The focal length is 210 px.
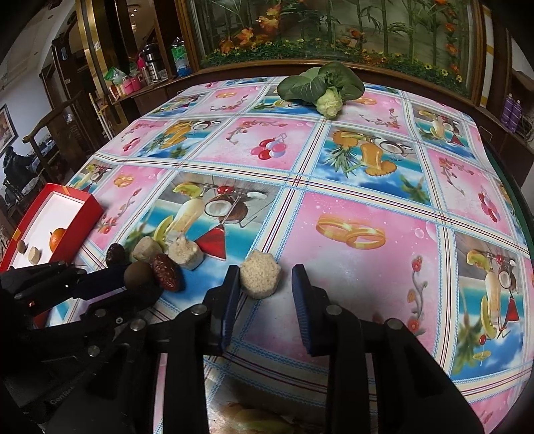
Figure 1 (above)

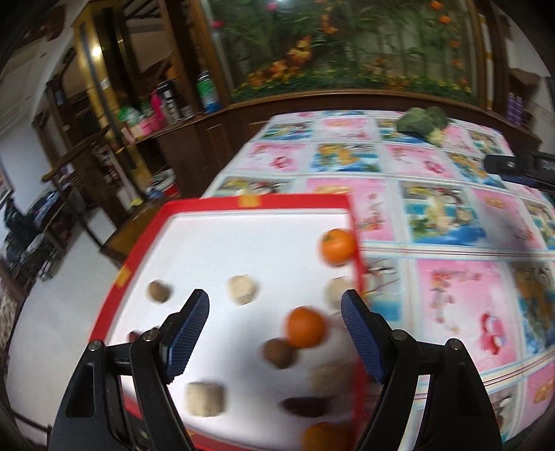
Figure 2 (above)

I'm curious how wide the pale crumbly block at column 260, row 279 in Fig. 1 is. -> 2.4 cm
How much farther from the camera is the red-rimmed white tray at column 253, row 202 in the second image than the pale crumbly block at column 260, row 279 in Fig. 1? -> 15.6 cm
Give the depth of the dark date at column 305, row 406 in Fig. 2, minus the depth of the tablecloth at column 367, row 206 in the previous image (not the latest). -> -4.6 cm
